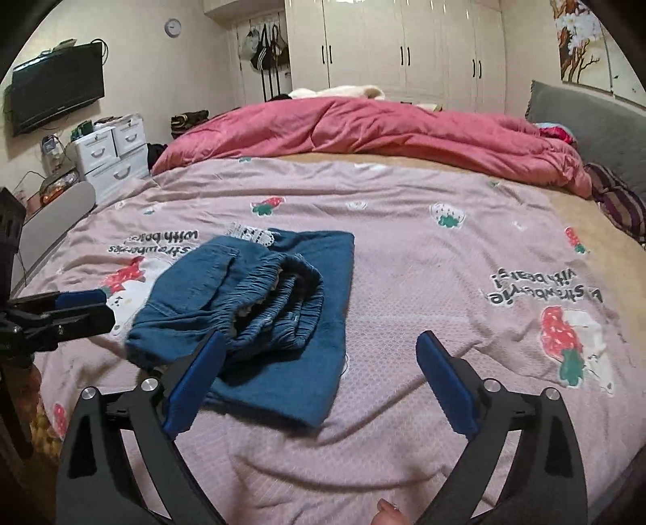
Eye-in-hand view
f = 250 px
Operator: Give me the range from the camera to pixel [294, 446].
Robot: approximately 13.2 cm
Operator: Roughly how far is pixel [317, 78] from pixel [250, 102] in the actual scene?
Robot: approximately 120.4 cm
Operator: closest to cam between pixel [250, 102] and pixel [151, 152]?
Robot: pixel [151, 152]
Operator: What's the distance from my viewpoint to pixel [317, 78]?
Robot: approximately 203.0 cm
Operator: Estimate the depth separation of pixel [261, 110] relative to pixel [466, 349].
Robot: approximately 56.3 cm
